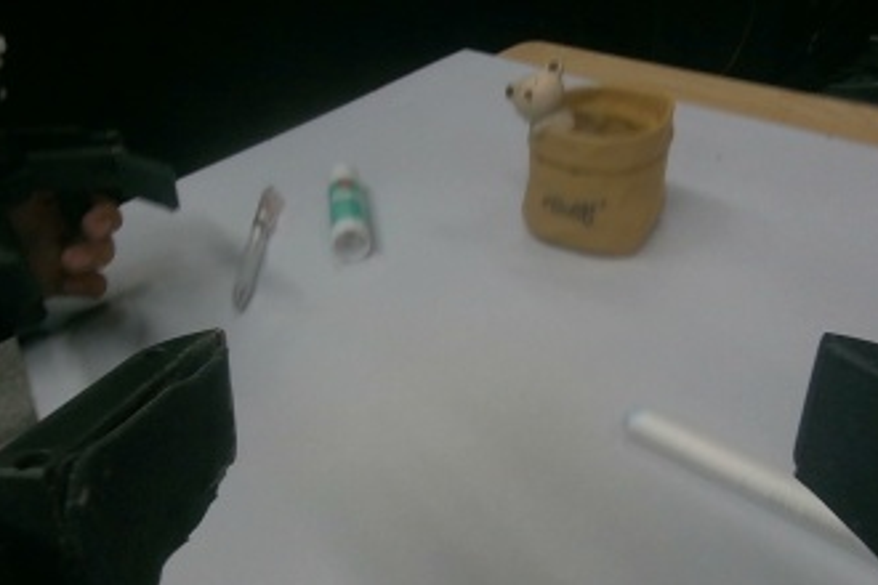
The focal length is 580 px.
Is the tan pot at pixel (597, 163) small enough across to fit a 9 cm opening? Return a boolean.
True
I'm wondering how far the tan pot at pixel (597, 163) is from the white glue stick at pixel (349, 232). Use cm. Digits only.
16.1
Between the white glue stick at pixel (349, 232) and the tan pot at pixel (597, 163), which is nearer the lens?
tan pot
